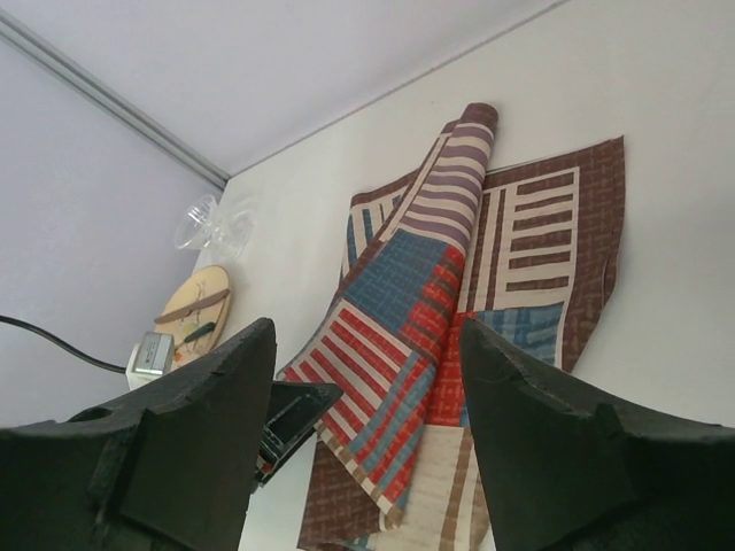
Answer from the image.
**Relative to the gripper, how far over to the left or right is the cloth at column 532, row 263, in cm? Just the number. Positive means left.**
-14.7

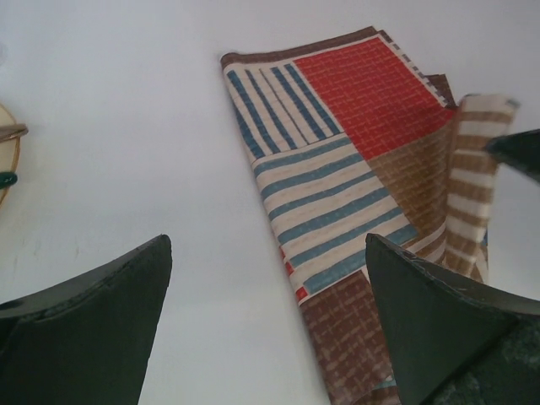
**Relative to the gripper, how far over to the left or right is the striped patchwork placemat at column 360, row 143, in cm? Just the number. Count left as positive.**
-11.0

